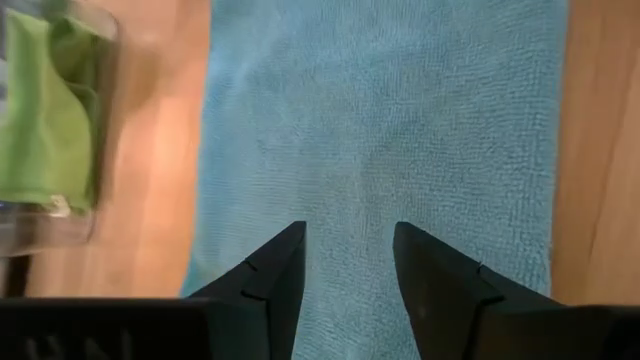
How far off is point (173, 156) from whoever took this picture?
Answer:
24.5 centimeters
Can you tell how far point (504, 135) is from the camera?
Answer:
12.3 centimeters
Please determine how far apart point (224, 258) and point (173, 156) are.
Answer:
9.4 centimeters
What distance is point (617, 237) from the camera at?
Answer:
10.4 centimeters
